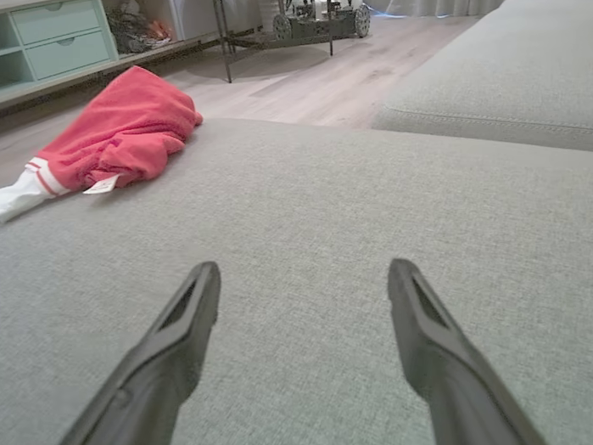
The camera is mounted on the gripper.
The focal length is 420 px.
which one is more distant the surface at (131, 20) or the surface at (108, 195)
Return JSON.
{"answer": "surface at (131, 20)"}

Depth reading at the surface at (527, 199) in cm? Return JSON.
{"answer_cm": 30}

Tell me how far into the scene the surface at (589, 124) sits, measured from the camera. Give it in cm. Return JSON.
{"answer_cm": 53}

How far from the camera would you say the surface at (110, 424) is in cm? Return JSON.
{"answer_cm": 6}

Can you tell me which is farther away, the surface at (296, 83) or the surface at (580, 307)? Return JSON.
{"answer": "surface at (296, 83)"}

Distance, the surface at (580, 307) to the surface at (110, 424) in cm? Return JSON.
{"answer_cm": 23}

